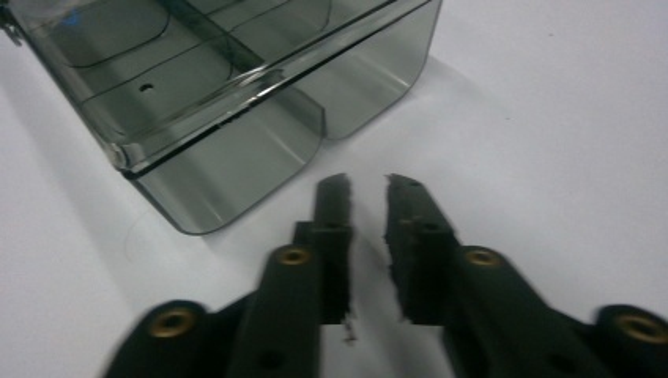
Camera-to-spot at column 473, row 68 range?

169 mm

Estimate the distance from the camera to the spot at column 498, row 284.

61 mm

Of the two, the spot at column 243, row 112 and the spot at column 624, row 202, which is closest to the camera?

the spot at column 243, row 112

